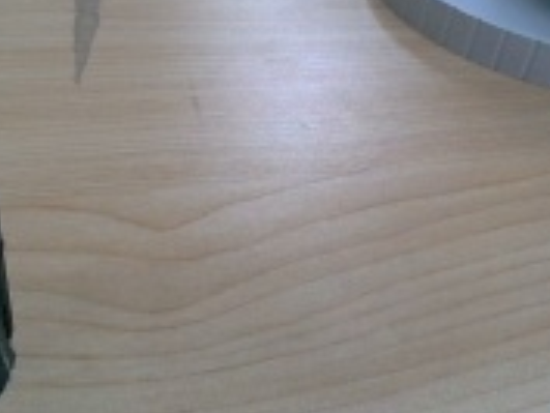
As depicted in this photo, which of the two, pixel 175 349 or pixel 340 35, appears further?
pixel 340 35

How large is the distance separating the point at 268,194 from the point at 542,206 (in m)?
0.073

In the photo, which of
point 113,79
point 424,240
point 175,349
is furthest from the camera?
point 113,79

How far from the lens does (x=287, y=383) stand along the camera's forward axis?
0.137m

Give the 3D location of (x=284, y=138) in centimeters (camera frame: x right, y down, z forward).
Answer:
(0.3, -2.0, 19.4)

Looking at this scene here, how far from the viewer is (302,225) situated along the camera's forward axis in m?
0.170

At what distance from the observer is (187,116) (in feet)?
0.651

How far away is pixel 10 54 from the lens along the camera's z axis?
0.706 feet

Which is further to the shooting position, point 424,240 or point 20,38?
point 20,38

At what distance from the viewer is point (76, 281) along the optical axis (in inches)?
5.98

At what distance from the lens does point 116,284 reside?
152mm

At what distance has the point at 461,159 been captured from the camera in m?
0.193

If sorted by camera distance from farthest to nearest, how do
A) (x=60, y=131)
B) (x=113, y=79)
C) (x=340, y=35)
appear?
1. (x=340, y=35)
2. (x=113, y=79)
3. (x=60, y=131)

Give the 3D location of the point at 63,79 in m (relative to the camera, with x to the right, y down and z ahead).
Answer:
(-0.066, -0.040, 0.208)

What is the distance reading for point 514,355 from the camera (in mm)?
146

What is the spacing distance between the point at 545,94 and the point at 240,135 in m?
0.102

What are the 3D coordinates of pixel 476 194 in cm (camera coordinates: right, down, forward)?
(5.4, -0.3, 18.3)

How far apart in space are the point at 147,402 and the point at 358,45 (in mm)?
149

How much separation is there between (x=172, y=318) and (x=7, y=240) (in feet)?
0.151

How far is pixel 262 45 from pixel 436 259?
104mm

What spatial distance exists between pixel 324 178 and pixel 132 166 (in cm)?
5.2

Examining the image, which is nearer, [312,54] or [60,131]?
[60,131]

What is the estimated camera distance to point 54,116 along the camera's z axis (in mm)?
194
